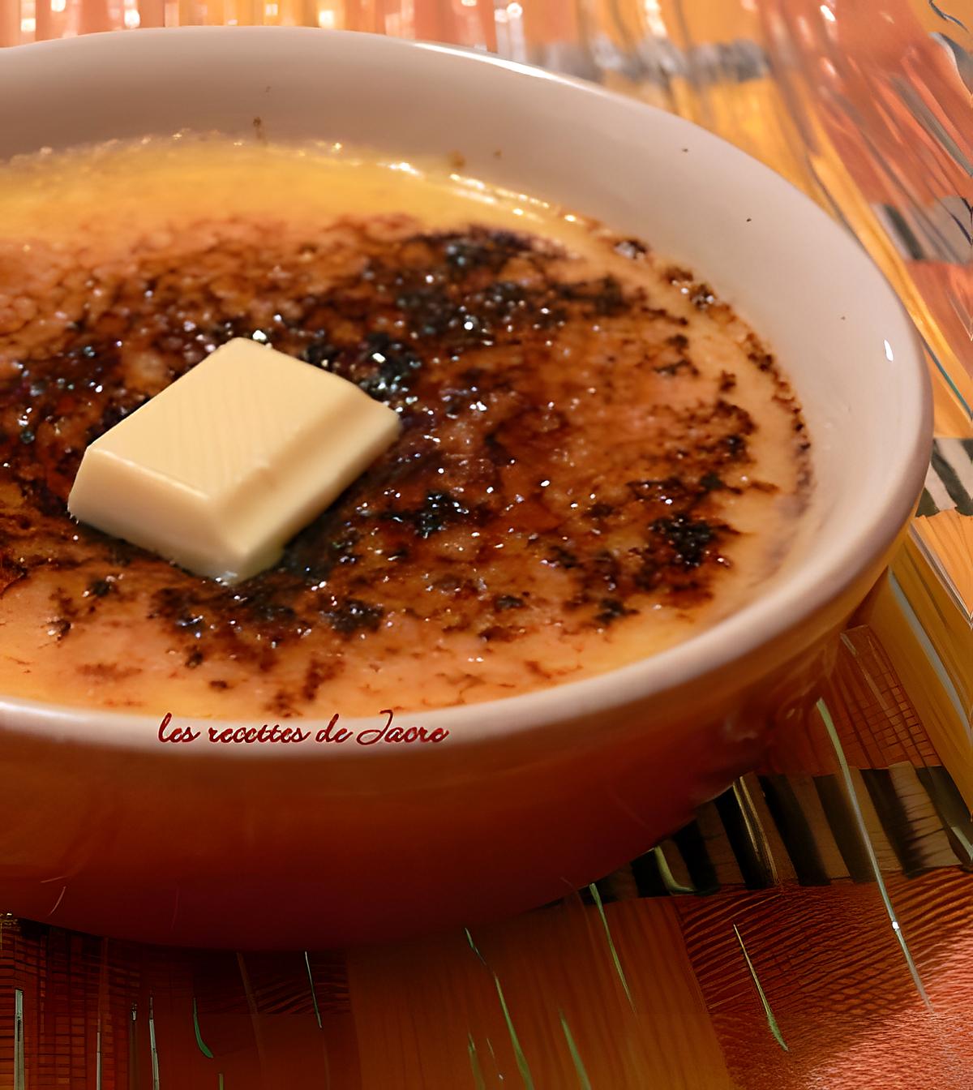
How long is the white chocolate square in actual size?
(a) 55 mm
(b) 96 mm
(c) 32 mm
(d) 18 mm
(c) 32 mm
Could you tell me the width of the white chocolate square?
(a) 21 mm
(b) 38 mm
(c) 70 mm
(a) 21 mm
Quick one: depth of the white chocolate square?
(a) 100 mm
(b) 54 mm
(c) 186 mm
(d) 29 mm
(c) 186 mm
